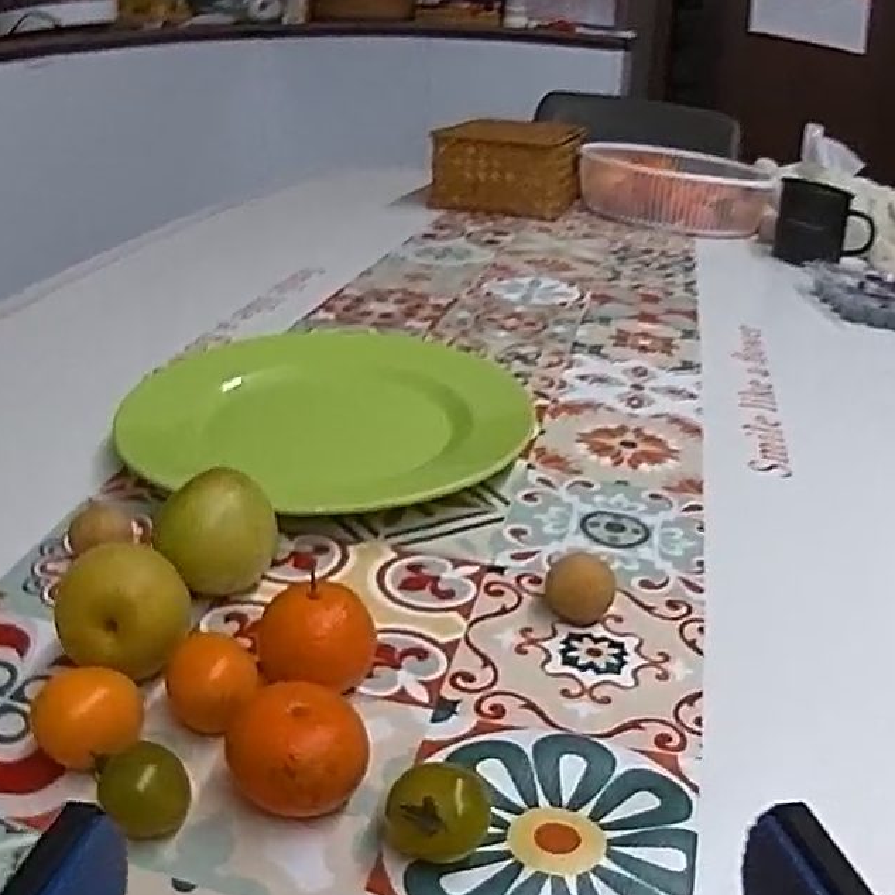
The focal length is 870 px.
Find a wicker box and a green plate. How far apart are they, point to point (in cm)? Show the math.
Wicker box: at (511, 168), depth ≈ 93.6 cm
Green plate: at (347, 424), depth ≈ 46.5 cm
Difference in the image plane ≈ 40.6 cm
Depth difference = 93.6 - 46.5 = 47.1 cm
Distance = √(difference in the image plane² + depth difference²) = √(40.6² + 47.1²) = 62.2 cm
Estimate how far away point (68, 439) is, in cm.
45.9
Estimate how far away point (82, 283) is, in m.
0.722
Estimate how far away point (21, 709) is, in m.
0.284
